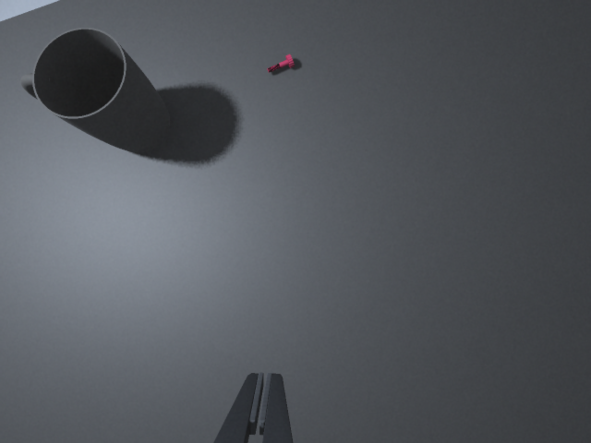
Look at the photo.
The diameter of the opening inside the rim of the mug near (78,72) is 7.1 centimetres.
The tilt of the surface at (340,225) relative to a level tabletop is 0 degrees.
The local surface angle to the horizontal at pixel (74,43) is 90 degrees.
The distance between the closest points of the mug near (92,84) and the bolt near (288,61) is 10.5 centimetres.
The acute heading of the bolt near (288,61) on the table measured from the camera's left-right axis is 23 degrees.
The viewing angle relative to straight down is 10 degrees.
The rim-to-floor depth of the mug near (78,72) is 9.2 centimetres.
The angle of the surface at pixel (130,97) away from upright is 1 degree.
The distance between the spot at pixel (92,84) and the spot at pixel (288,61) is 18.1 centimetres.
